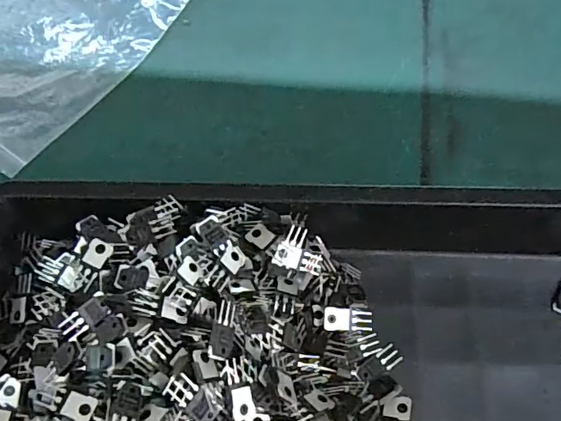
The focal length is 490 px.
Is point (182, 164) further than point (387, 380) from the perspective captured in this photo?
Yes

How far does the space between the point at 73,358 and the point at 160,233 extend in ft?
0.309

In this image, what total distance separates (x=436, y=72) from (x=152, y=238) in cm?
32.3

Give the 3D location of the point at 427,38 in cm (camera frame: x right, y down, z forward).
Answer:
(14.9, -17.5, 50.9)

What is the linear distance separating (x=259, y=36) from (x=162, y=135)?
164 mm

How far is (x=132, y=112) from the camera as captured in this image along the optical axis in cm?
47.3

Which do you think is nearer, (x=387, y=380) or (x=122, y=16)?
(x=387, y=380)

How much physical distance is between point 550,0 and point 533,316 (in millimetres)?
360

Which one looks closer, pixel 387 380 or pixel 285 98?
pixel 387 380

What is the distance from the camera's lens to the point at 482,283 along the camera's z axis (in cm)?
37.7

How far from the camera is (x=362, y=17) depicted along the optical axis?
534 mm

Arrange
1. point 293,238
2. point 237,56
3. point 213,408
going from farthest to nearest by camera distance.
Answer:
point 237,56, point 293,238, point 213,408

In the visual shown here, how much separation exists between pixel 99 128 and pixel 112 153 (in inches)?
1.45

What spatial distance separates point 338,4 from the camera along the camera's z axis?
54.8 centimetres

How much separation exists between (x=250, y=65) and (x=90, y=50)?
17.5cm

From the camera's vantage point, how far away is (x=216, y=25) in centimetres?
53.5

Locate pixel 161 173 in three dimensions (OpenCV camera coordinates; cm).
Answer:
(-10.7, -3.4, 43.8)

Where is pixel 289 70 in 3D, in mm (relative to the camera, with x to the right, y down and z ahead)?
(8, -143, 505)

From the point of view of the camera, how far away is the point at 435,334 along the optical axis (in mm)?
358

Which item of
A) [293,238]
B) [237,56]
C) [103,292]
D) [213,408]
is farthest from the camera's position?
[237,56]

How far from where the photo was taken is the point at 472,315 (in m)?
0.366

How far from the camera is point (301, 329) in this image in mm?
330

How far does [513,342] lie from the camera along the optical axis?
356 mm
